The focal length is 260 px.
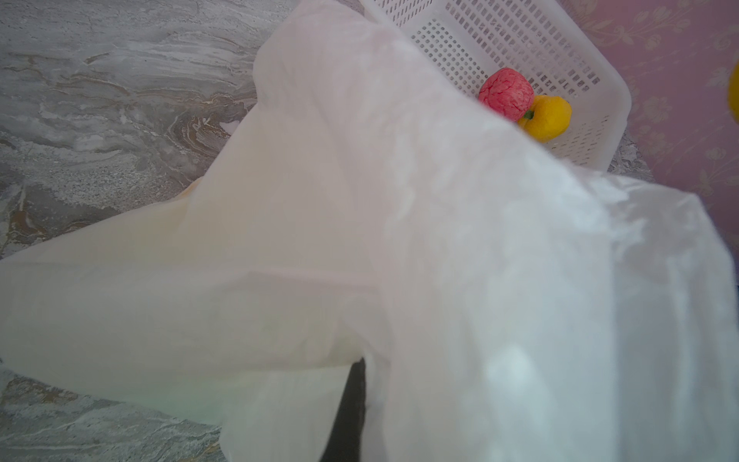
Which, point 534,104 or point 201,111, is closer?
point 201,111

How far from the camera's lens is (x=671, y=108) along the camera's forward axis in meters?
0.522

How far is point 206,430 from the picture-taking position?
0.234 m

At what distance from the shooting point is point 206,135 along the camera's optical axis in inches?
11.49

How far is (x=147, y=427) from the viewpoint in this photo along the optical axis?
0.223 meters

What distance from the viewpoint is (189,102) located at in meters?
0.294

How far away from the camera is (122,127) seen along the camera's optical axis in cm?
26.9

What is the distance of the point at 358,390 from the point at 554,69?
19.88 inches

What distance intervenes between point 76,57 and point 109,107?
0.201ft

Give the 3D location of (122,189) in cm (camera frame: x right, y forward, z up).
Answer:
(-24.2, 25.6, 3.5)

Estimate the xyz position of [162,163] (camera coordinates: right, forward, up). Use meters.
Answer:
(-0.214, 0.272, 0.062)

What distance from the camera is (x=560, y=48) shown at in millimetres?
374

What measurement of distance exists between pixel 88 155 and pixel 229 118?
0.134m

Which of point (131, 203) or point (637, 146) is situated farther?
point (637, 146)

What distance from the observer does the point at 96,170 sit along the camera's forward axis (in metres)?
0.254

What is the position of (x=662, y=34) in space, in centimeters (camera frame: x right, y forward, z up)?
(57.9, 50.5, 35.1)

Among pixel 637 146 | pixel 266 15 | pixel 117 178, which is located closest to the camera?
pixel 117 178

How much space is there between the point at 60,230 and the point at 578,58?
2.109ft

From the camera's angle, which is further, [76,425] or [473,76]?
[473,76]

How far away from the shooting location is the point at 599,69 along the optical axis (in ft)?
1.203

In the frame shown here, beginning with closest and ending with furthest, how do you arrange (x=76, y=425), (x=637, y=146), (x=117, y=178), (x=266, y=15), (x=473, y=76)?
(x=76, y=425), (x=117, y=178), (x=266, y=15), (x=473, y=76), (x=637, y=146)

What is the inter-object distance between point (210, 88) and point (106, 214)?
166 millimetres

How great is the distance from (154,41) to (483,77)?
0.457m
